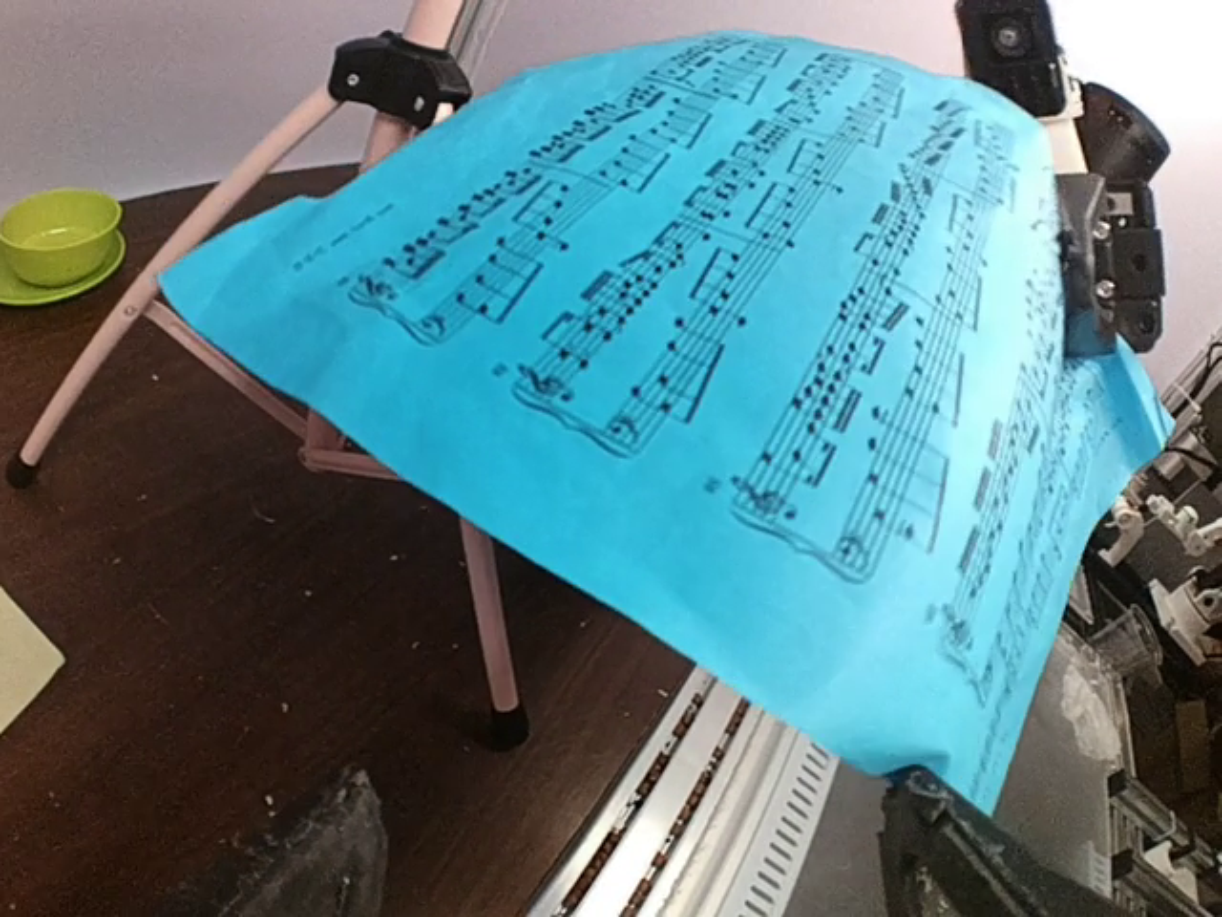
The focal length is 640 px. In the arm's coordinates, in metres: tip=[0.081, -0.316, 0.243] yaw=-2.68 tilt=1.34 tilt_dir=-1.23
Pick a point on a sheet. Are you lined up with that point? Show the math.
Sheet: pixel (697, 310)
Spot straight below the gripper: below the picture
Gap right in the picture ≈ -0.013 m
Gap up in the picture ≈ 0.071 m
Picture right, in the arm's axes = (cos(yaw), sin(yaw)) = (cos(-2.68), sin(-2.68)) = (-0.895, -0.445)
Picture up, in the arm's axes = (-sin(yaw), cos(yaw)) = (0.445, -0.895)
Move = gap right × picture right + gap up × picture up = -0.013 × (-0.895, -0.445) + 0.071 × (0.445, -0.895) = (0.043, -0.058) m
Goal = tip + move = (0.081, -0.316) + (0.043, -0.058) = (0.124, -0.374) m
Distance to move = √(0.043² + (-0.058)²) = 0.072 m
Lined up (within 0.02 m)? 0.072 ≥ 0.02, so no
